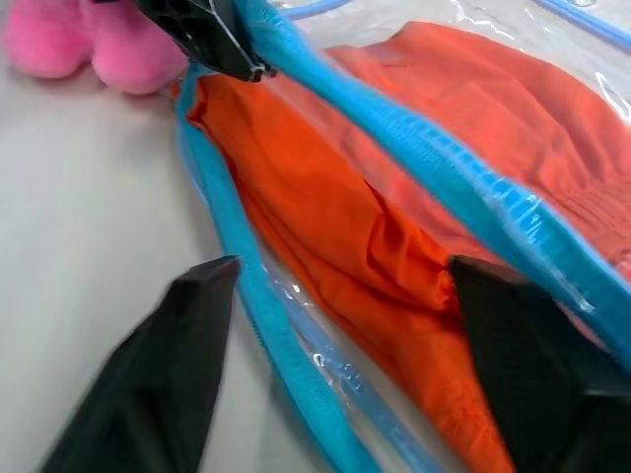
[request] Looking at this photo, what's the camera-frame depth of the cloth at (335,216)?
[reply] 13.0 centimeters.
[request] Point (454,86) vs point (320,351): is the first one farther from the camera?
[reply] Yes.
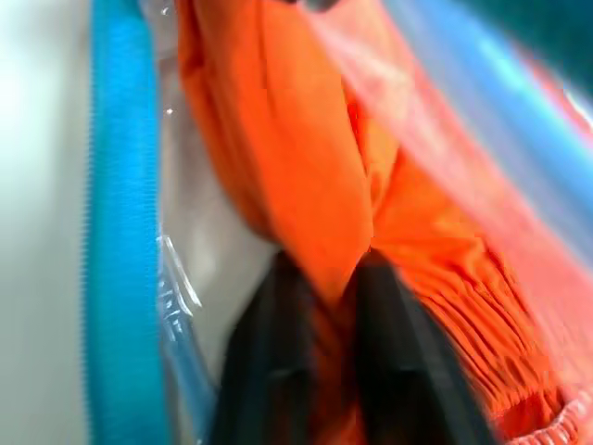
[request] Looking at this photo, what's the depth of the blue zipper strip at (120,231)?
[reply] 7.4 centimeters.
